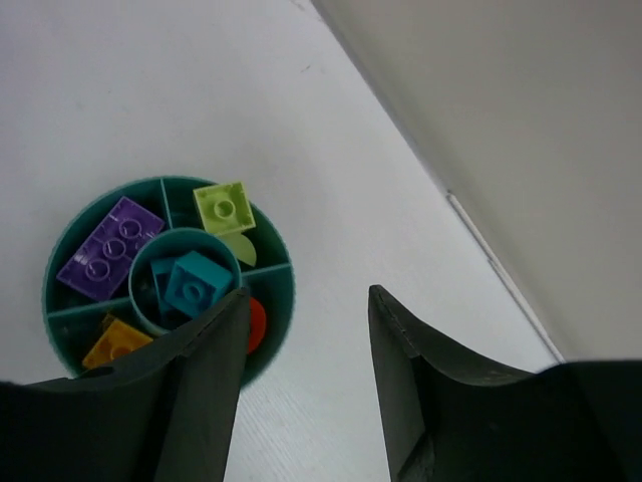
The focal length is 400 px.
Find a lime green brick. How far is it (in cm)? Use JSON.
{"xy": [222, 203], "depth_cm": 25.7}
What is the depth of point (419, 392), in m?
0.07
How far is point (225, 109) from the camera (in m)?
0.39
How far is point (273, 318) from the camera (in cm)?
28.8
